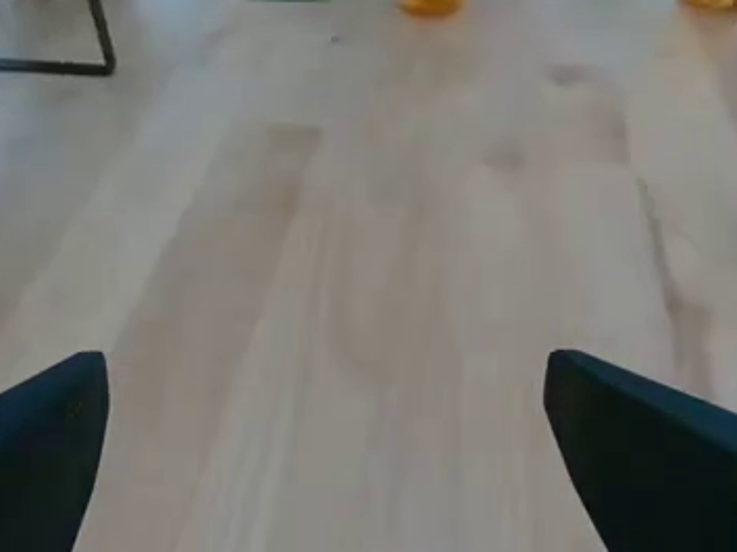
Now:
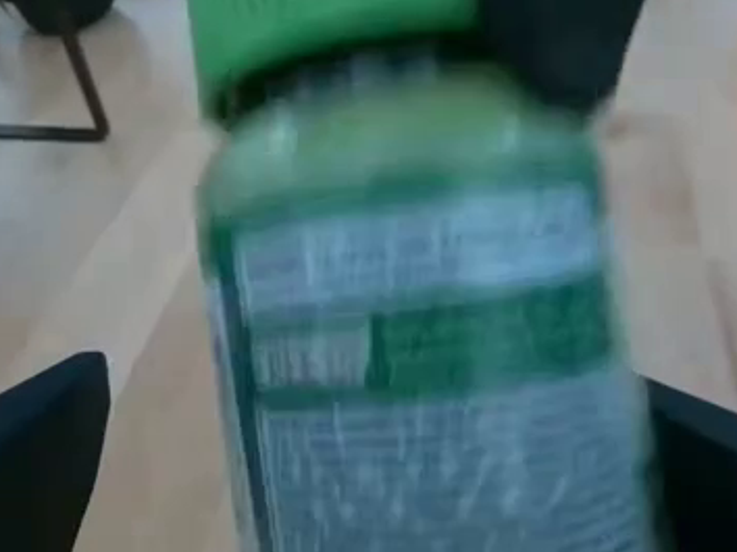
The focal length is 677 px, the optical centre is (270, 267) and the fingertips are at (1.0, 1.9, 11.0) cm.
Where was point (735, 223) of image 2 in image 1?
[659, 151]
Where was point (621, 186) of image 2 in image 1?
[566, 120]
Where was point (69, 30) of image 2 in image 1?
out of view
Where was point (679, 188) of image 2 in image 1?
[615, 123]
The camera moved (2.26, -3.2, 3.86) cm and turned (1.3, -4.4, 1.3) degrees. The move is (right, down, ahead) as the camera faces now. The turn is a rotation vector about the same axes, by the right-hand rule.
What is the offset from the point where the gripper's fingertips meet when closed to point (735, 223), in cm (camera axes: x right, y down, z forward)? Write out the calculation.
Same point in image 1: (659, 151)
Lens distortion: small
Without the rotation = (659, 151) rotated by (-1.3, 4.4, -1.3) degrees = (727, 152)
Shift in y = 152 - 223 = -71 px
Pixels from centre = 152 - 267 = -115 px
Depth = (focal length · move down - pixels from centre · move ahead) / shift = (677 · (-3.2) - (-115) · 3.86) / (-71) = (-2166.4 - (-443.9)) / (-71) = -1722.5 / (-71) = 24.3 cm
Right of the camera ≈ 16.9 cm
Down from the camera ≈ -1.6 cm
Offset = (right, down, depth) - fingertips = (16.9, -1.6, 24.3) - (1.0, 1.9, 11.0) = (15.9, -3.5, 13.3) cm
Is that point where the fingertips would close? no
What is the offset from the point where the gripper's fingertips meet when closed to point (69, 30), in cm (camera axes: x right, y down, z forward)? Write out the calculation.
Same point in image 1: out of view, so can't triangulate
Estimated depth ≈ 31.7 cm
Right of the camera = (x - centre x) · depth / focal length = (69 - 270) · 31.7 / 677 = -9.4 cm
Down from the camera = (y - centre y) · depth / focal length = (30 - 267) · 31.7 / 677 = -11.1 cm
Offset = (right, down, depth) - fingertips = (-9.4, -11.1, 31.7) - (1.0, 1.9, 11.0) = (-10.4, -13.0, 20.7) cm
Is that point where the fingertips would close? no
